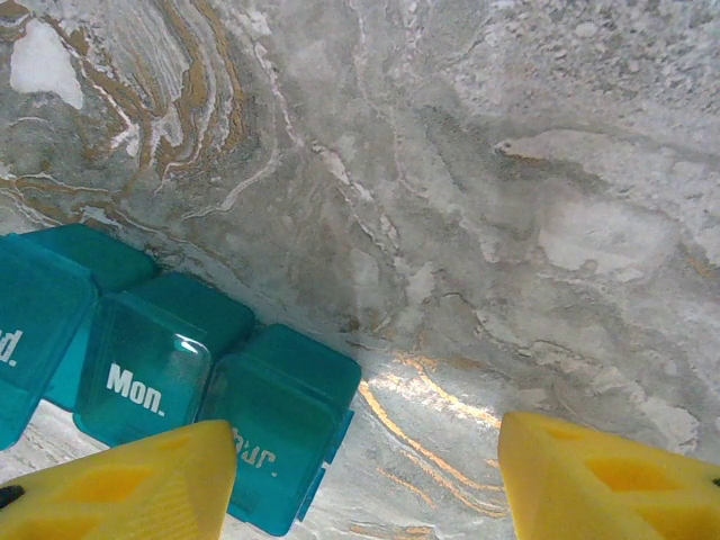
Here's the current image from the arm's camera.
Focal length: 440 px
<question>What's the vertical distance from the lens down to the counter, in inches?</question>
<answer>The camera is at 3.7 inches.</answer>
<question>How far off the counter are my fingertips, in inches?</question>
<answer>The tips are 0.6 inches up.</answer>
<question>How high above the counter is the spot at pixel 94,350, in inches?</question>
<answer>Its height is 1.0 inches.</answer>
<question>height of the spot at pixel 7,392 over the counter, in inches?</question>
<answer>Its height is 1.4 inches.</answer>
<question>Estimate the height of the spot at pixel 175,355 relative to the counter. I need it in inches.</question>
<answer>It's 0.9 inches up.</answer>
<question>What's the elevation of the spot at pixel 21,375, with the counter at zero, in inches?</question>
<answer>Its height is 1.3 inches.</answer>
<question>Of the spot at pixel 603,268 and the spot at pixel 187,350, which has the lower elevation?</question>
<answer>It's the spot at pixel 603,268.</answer>
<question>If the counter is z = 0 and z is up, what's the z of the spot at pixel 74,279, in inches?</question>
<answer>Its height is 0.9 inches.</answer>
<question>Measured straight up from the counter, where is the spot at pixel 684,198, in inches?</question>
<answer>Its height is 0.0 inches.</answer>
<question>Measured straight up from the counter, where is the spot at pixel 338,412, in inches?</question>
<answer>It's 0.7 inches up.</answer>
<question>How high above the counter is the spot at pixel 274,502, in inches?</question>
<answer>It's 0.9 inches up.</answer>
